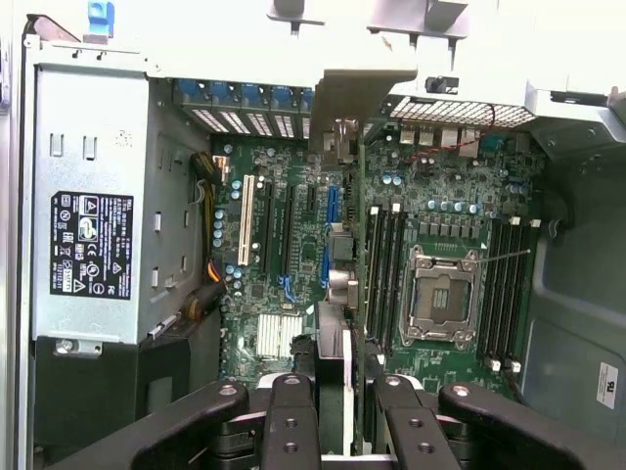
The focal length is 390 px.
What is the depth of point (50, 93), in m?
0.228
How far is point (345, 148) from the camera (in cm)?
13.2
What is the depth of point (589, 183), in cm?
31.9
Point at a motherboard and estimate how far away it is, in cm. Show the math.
Pixel: (453, 220)
Opposite edges: (212, 254), (530, 263)
Size in the image = √((530 − 212)² + (263 − 254)²) = 318 px
Real size ≈ 31.7 cm
Depth = focal length × real size ÷ size in the image = 390 × 31.7 ÷ 318 = 38.9 cm
